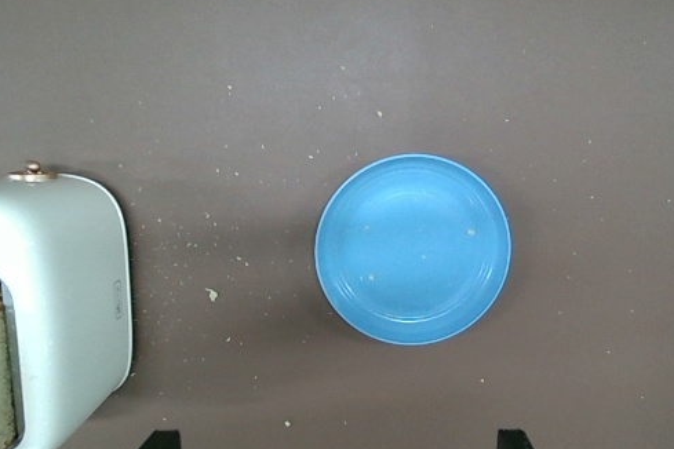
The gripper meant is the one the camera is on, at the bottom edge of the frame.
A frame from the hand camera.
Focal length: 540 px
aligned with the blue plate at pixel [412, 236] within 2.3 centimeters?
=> No.
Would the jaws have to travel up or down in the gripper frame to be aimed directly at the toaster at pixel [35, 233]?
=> up
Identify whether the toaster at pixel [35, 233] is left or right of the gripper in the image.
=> left
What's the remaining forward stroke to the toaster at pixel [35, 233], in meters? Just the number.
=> 0.231
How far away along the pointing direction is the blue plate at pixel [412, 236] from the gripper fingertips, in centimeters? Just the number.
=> 39.4
